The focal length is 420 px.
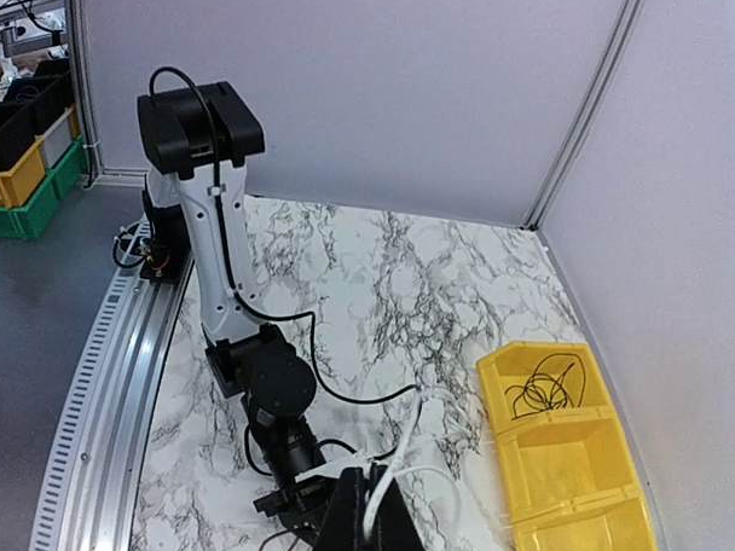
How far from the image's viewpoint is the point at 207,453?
17.32 inches

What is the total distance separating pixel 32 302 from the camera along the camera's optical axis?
51.5 cm

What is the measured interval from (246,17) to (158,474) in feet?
2.348

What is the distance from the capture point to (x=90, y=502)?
35.7 centimetres

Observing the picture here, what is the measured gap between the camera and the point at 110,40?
597 mm

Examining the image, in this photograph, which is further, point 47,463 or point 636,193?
point 636,193

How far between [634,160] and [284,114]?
66.6 cm

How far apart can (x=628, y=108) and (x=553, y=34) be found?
7.89 inches

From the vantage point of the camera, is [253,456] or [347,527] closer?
[347,527]

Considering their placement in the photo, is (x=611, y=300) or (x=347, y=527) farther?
(x=611, y=300)

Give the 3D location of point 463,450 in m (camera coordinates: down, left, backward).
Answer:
(0.231, -0.127, -0.509)

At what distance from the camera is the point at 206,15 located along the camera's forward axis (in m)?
0.600

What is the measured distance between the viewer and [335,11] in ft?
2.041

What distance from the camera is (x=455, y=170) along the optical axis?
874 mm

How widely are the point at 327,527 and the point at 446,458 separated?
19.00 inches

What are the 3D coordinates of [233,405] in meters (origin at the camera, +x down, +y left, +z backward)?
(0.165, 0.169, -0.493)

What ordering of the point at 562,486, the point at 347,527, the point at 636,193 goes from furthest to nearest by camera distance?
the point at 636,193, the point at 562,486, the point at 347,527

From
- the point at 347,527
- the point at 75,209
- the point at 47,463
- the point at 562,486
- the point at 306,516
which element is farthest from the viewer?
the point at 75,209

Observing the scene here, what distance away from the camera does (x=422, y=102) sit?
2.485 ft

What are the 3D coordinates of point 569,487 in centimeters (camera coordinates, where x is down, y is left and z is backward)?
(29.5, -28.2, -48.3)

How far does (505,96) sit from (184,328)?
0.719 metres

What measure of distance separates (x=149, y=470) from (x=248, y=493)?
0.121m

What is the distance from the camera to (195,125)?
12.40 inches
